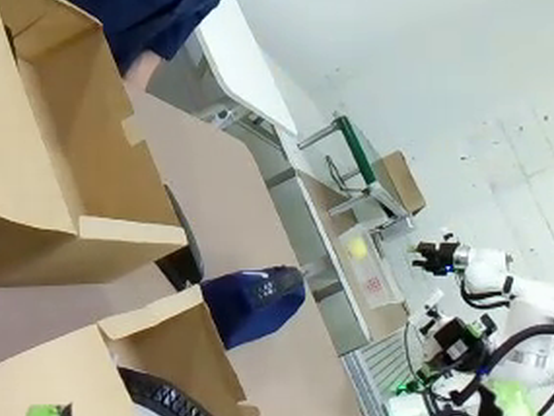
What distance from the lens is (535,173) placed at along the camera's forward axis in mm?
3255

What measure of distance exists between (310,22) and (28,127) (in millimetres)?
2791

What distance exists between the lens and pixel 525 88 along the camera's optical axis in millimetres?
3325

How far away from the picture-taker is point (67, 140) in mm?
648

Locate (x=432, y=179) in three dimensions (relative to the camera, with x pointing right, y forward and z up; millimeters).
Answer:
(758, 3381, 139)

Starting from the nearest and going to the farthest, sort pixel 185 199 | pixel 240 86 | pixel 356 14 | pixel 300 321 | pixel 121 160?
pixel 121 160 < pixel 185 199 < pixel 300 321 < pixel 240 86 < pixel 356 14

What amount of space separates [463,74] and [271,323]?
9.247 ft

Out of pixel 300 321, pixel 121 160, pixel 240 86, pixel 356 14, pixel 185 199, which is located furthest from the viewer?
pixel 356 14

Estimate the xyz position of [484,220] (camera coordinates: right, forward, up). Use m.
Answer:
(0.999, 3.288, -0.057)

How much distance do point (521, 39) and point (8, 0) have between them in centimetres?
324.6

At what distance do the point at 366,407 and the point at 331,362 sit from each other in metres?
1.02

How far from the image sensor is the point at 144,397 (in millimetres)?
455

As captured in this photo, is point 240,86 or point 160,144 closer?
point 160,144

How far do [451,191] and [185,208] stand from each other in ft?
8.71

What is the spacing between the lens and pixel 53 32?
0.63 metres

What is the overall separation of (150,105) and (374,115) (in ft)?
8.79

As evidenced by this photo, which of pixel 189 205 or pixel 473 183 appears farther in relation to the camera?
pixel 473 183

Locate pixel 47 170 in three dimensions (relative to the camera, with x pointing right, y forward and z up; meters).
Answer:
(-0.148, 0.438, 0.025)

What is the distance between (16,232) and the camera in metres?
0.45

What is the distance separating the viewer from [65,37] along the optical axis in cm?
64.0

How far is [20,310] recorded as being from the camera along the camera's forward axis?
18.97 inches

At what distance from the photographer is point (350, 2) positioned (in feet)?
10.03

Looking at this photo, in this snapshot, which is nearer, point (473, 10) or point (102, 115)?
point (102, 115)
